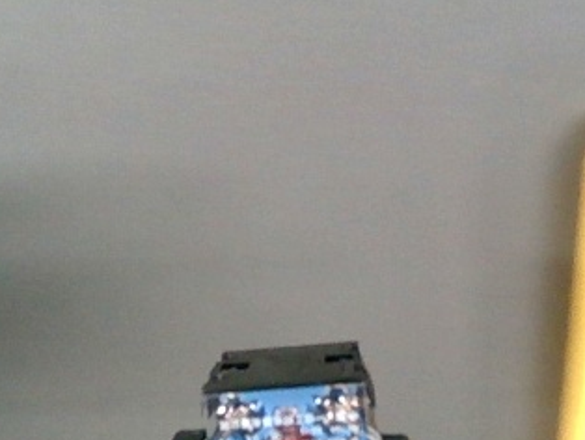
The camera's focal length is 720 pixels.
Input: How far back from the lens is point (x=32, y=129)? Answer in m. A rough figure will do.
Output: 0.40 metres
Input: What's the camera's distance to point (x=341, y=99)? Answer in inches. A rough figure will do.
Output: 15 inches
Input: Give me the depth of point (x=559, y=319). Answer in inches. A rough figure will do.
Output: 16 inches
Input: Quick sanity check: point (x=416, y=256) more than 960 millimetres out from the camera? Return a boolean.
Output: false
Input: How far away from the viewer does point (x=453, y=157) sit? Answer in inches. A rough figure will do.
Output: 15 inches
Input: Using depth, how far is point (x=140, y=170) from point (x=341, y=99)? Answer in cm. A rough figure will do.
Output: 12 centimetres
